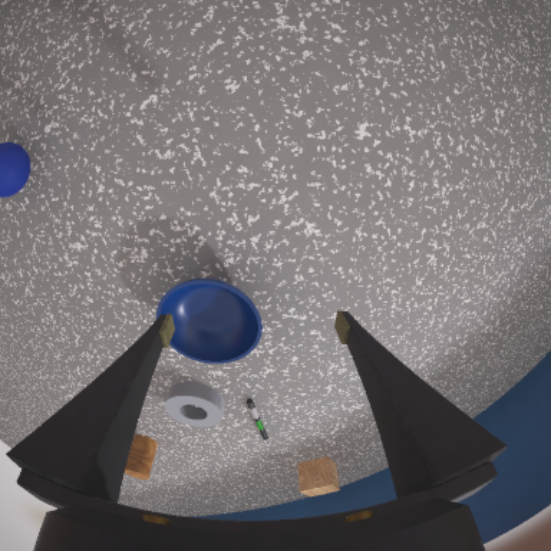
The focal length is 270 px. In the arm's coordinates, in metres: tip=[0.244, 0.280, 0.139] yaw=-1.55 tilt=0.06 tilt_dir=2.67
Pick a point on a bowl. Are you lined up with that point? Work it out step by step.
Bowl: at (211, 320)
Going straight down, the gripper lands at: (256, 252)
Error right in the image: about -0.037 m
Error up in the image: about -0.058 m
Image right, in the arm's axes = (cos(yaw), sin(yaw)) = (cos(-1.55), sin(-1.55)) = (0.021, -1.000)
Image up, in the arm's axes = (-sin(yaw), cos(yaw)) = (1.000, 0.021)
Move = error right * image right + error up * image up = -0.037 * (0.021, -1.000) + (-0.058) * (1.000, 0.021) = (-0.059, 0.036) m
Target = tip + move = (0.244, 0.280) + (-0.059, 0.036) = (0.185, 0.316) m
Distance to move = sqrt((-0.059)^2 + 0.036^2) = 0.069 m
Lined up (within 0.02 m)? 0.069 >= 0.02, so no
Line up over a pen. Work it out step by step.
Pen: at (257, 418)
Going straight down, the gripper lands at: (256, 252)
Error right in the image: about 0.000 m
Error up in the image: about -0.205 m
Image right, in the arm's axes = (cos(yaw), sin(yaw)) = (cos(-1.55), sin(-1.55)) = (0.021, -1.000)
Image up, in the arm's axes = (-sin(yaw), cos(yaw)) = (1.000, 0.021)
Move = error right * image right + error up * image up = 0.000 * (0.021, -1.000) + (-0.205) * (1.000, 0.021) = (-0.205, -0.004) m
Target = tip + move = (0.244, 0.280) + (-0.205, -0.004) = (0.039, 0.276) m
Distance to move = sqrt((-0.205)^2 + (-0.004)^2) = 0.205 m
Lined up already (within 0.02 m)? 0.205 >= 0.02, so no
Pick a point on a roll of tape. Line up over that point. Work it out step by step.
Roll of tape: at (197, 398)
Going straight down, the gripper lands at: (256, 252)
Error right in the image: about -0.061 m
Error up in the image: about -0.150 m
Image right, in the arm's axes = (cos(yaw), sin(yaw)) = (cos(-1.55), sin(-1.55)) = (0.021, -1.000)
Image up, in the arm's axes = (-sin(yaw), cos(yaw)) = (1.000, 0.021)
Move = error right * image right + error up * image up = -0.061 * (0.021, -1.000) + (-0.150) * (1.000, 0.021) = (-0.151, 0.058) m
Target = tip + move = (0.244, 0.280) + (-0.151, 0.058) = (0.093, 0.338) m
Distance to move = sqrt((-0.151)^2 + 0.058^2) = 0.162 m
Lined up already (within 0.02 m)? 0.162 >= 0.02, so no
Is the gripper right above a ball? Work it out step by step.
Ball: at (6, 170)
Going straight down, the gripper lands at: (256, 252)
Error right in the image: about -0.177 m
Error up in the image: about 0.088 m
Image right, in the arm's axes = (cos(yaw), sin(yaw)) = (cos(-1.55), sin(-1.55)) = (0.021, -1.000)
Image up, in the arm's axes = (-sin(yaw), cos(yaw)) = (1.000, 0.021)
Move = error right * image right + error up * image up = -0.177 * (0.021, -1.000) + 0.088 * (1.000, 0.021) = (0.084, 0.179) m
Target = tip + move = (0.244, 0.280) + (0.084, 0.179) = (0.328, 0.459) m
Distance to move = sqrt(0.084^2 + 0.179^2) = 0.198 m
Lined up (within 0.02 m)? 0.198 >= 0.02, so no
